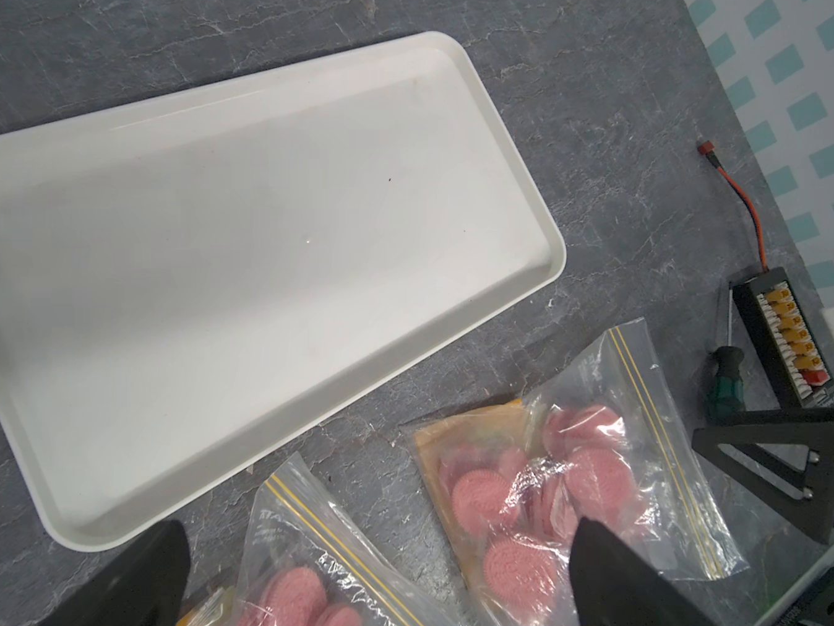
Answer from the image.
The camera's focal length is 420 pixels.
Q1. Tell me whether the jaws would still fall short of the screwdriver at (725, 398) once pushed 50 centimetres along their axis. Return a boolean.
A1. False

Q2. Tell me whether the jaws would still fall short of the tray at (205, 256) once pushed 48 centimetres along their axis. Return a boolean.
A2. False

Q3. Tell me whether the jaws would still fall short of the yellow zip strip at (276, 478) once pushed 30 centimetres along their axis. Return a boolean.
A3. False

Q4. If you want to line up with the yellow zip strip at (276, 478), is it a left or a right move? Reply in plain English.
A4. Aligning the TCP with the yellow zip strip at (276, 478) requires a shift to the left.

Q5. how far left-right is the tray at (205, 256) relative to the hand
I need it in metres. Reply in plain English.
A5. The off-center distance of the tray at (205, 256) from the gripper centerline is 0.113 metres left.

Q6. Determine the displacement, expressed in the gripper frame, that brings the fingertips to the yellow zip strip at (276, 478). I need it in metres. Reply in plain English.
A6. Measured from the fingertips in the tool frame, the yellow zip strip at (276, 478) lies 0.055 metres left, 0.096 metres down and 0.107 metres forward.

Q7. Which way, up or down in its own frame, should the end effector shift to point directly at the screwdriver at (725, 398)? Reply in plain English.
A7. In the gripper's frame, the vertical direction toward the screwdriver at (725, 398) is down.

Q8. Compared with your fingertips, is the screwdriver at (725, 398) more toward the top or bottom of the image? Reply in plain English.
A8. The screwdriver at (725, 398) is nearer the top of the image than the fingertips.

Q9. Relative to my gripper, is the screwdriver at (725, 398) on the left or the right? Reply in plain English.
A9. Relative to the gripper, the screwdriver at (725, 398) is on the right.

